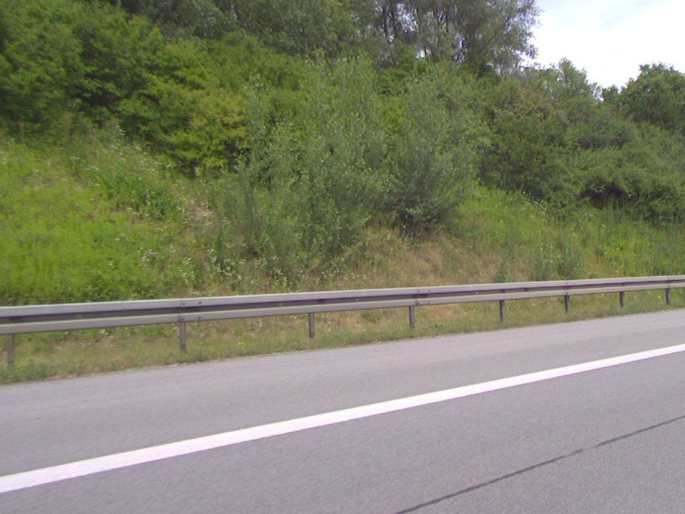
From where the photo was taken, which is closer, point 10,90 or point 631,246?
point 10,90

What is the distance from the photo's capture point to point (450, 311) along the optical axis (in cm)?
1507

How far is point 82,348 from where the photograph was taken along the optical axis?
1071cm

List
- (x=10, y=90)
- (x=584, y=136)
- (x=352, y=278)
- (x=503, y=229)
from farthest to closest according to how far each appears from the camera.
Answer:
1. (x=584, y=136)
2. (x=503, y=229)
3. (x=10, y=90)
4. (x=352, y=278)

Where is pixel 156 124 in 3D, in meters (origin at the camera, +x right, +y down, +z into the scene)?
(-4.83, -3.36, 17.44)

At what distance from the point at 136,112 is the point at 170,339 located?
8.71m

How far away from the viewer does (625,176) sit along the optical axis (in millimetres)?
24632

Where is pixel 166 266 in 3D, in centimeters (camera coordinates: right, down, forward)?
(-353, 17, 1351)

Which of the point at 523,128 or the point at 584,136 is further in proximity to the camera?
the point at 584,136

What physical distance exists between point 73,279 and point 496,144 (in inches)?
634

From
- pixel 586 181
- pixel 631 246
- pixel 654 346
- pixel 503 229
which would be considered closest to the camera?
pixel 654 346

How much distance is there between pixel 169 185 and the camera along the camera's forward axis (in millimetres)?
16253

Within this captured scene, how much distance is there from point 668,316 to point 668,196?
680 inches

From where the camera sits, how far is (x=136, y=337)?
11.1 metres

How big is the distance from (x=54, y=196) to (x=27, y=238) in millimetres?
2228

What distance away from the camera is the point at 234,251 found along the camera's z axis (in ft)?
46.6

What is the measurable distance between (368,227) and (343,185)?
1.20 m

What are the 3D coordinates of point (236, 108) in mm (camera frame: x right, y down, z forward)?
(-2892, -3957, 18002)

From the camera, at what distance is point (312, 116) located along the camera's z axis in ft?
54.0

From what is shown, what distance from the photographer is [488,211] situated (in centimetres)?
2105

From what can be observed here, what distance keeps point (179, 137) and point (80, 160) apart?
7.74 feet

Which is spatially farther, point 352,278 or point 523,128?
point 523,128

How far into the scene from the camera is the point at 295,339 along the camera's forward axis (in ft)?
31.9
